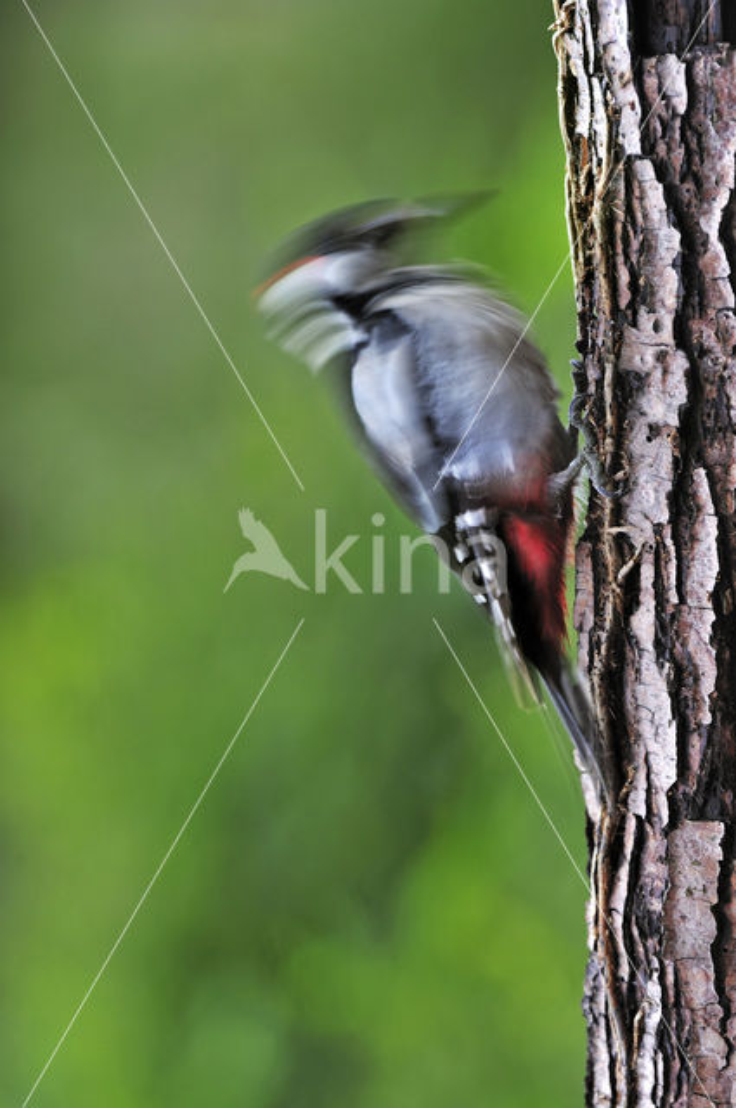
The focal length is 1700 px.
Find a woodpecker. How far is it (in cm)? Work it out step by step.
Pixel: (449, 421)
Endpoints: (340, 213), (600, 779)
Apparent size = sqrt((600 - 340)**2 + (779 - 213)**2) = 623 px
Actual size ~ 21.0 cm
Distance = focal length * actual size / apparent size = 1700 * 21.0 / 623 = 57.3 cm
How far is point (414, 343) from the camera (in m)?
0.577
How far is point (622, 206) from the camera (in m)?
0.485
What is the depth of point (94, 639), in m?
0.748
